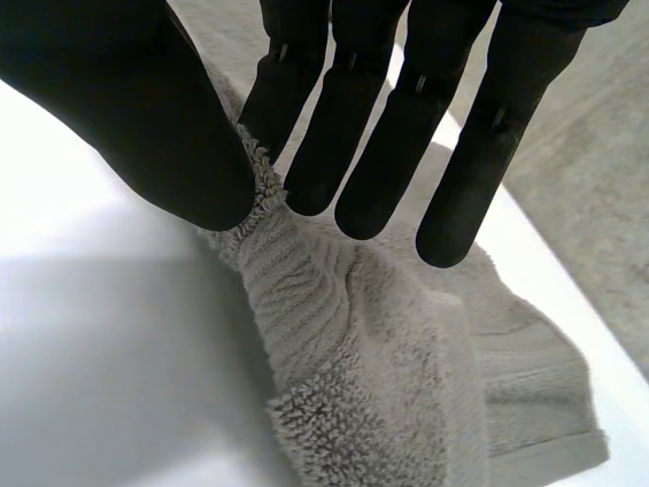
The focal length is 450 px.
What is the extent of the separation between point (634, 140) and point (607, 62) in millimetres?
98

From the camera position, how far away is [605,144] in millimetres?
557

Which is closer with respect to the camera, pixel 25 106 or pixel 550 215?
pixel 25 106

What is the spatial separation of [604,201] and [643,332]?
159 millimetres

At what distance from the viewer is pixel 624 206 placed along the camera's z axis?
1.799 ft

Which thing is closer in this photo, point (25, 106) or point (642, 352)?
point (25, 106)

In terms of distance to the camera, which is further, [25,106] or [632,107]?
[632,107]

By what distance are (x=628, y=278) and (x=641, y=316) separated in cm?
4.5

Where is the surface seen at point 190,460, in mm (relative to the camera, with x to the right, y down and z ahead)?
(-52, 83, 169)

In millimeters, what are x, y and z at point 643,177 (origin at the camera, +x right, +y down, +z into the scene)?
(366, -76, 533)

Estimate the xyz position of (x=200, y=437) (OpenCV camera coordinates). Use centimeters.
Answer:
(-4.9, 7.7, 17.6)

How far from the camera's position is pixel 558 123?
58.9 centimetres

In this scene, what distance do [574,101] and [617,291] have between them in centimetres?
23.8

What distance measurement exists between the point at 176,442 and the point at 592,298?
0.56m

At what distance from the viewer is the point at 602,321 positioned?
56.2 cm

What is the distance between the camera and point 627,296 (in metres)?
0.55

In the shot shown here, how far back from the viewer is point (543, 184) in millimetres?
607

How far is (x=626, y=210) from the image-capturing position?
0.55 metres

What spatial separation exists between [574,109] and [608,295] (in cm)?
23.3

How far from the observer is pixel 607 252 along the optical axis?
0.56m

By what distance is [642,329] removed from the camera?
1.759 ft
